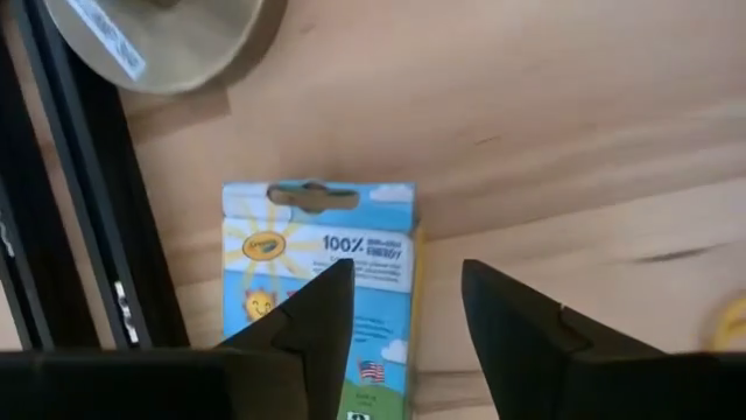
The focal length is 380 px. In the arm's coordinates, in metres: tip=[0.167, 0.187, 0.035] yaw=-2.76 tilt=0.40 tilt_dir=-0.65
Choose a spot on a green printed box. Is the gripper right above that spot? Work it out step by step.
Green printed box: pixel (379, 316)
Going straight down, the gripper lands at: (416, 271)
Error right in the image ≈ -0.013 m
Error up in the image ≈ -0.016 m
Image right, in the arm's axes = (cos(yaw), sin(yaw)) = (cos(-2.76), sin(-2.76)) = (-0.928, -0.372)
Image up, in the arm's axes = (-sin(yaw), cos(yaw)) = (0.372, -0.928)
Move = error right × image right + error up × image up = -0.013 × (-0.928, -0.372) + (-0.016) × (0.372, -0.928) = (0.006, 0.020) m
New position = tip + move = (0.167, 0.187) + (0.006, 0.020) = (0.173, 0.207) m
Length of the move = √(0.006² + 0.020²) = 0.021 m
Lined up (within 0.02 m)? 0.021 ≥ 0.02, so no
